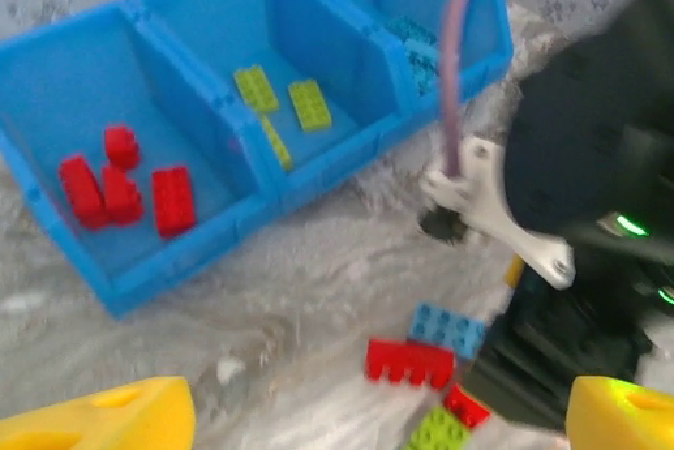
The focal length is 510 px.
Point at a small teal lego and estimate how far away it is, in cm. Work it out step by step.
Location: (437, 326)
Edge pixels: (441, 346), (454, 313)
Apparent span = √((454 - 441)² + (346 - 313)²) = 35 px
True span ≈ 2.8 cm
Depth = focal length × true span / apparent span = 510 × 2.8 / 35 = 40.8 cm
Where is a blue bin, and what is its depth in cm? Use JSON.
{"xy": [307, 7], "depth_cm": 50.4}
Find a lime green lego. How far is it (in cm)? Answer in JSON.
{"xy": [307, 95], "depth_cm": 54.7}
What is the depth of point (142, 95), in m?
0.528
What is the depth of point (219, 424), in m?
0.367
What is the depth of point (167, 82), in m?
0.459
